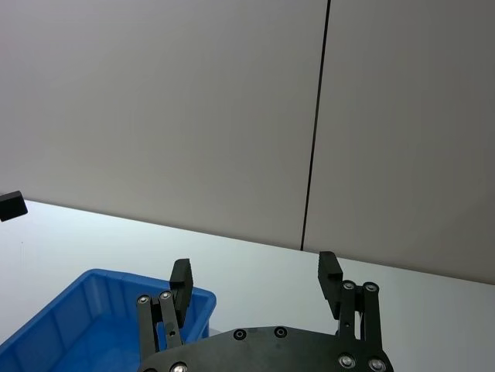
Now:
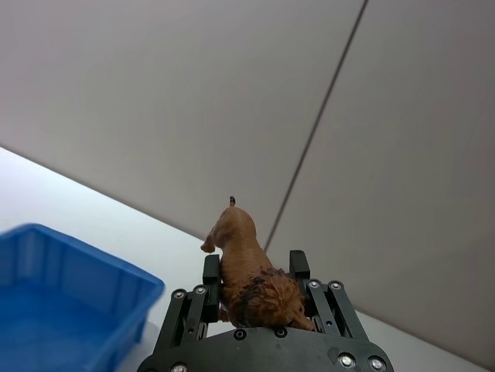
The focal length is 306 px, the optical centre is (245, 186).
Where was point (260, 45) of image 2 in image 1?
[243, 44]
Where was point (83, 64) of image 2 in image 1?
[92, 112]
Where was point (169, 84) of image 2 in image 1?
[172, 107]
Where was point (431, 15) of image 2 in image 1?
out of view
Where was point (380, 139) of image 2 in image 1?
[387, 100]
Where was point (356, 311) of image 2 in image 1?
[409, 271]
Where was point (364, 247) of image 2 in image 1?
[400, 209]
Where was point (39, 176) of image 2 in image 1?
[86, 221]
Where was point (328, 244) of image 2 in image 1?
[363, 215]
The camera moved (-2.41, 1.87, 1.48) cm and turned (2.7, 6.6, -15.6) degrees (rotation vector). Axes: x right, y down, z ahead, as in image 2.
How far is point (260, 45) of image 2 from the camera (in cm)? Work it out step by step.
Same point in image 1: (243, 44)
Lens distortion: small
With the camera's turn undone = (243, 44) rotated by (-2.7, -6.6, 15.6) degrees = (244, 61)
Shift in x = 244 − 260 = -16 px
Pixels from centre = 244 − 245 = -1 px
Depth = (focal length × move right − pixels from centre × move ahead) / shift = (306 × (-2.41) − (-1) × 1.48) / (-16) = (-737.46 − (-1.48)) / (-16) = -735.98 / (-16) = 46.0 cm
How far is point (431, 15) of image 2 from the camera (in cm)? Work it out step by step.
Same point in image 1: out of view, so can't triangulate
Depth ≈ 39.2 cm
